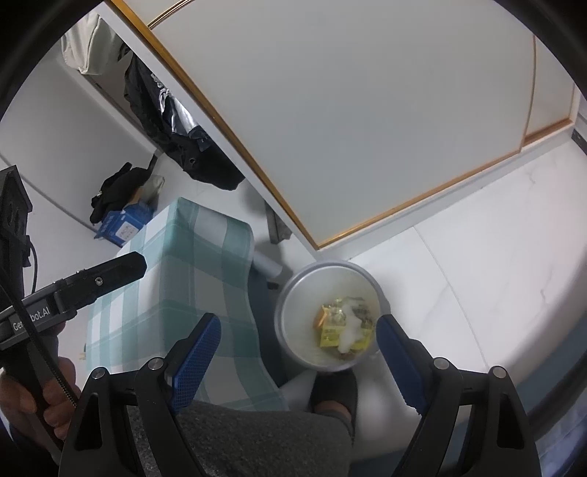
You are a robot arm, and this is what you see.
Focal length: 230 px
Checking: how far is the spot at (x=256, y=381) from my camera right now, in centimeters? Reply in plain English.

Seen from the camera, the spot at (x=256, y=381) lies at a depth of 32.7 centimeters.

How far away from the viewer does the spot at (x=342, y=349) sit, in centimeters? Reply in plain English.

Looking through the camera, the spot at (x=342, y=349) is about 47.1 centimeters away.

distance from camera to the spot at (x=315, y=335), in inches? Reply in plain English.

The spot at (x=315, y=335) sits 19.8 inches from the camera.

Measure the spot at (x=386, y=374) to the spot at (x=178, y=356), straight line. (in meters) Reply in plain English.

As the crow flies, the spot at (x=386, y=374) to the spot at (x=178, y=356) is 0.532 meters.

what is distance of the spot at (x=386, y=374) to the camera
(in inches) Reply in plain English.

Looking through the camera, the spot at (x=386, y=374) is about 18.3 inches away.

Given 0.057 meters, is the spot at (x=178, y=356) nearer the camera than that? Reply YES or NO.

NO

